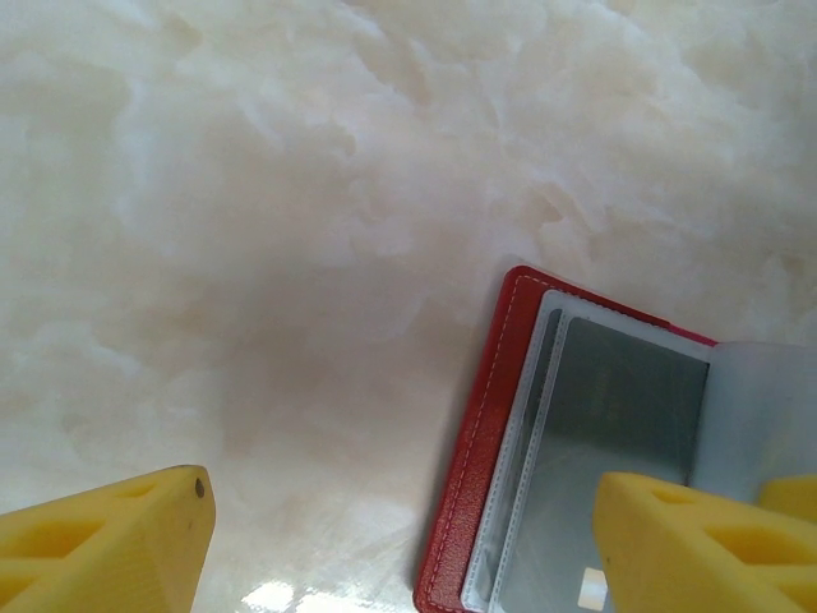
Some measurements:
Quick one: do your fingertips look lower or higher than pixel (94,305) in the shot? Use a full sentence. The fingertips are lower in the shot.
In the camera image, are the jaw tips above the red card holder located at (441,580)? Yes.
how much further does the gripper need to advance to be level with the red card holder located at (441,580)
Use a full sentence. Looking down the gripper's axis, the fingertips are behind the red card holder located at (441,580) by 27 millimetres.
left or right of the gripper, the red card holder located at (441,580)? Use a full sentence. Compared with the jaws, the red card holder located at (441,580) is off to the right.
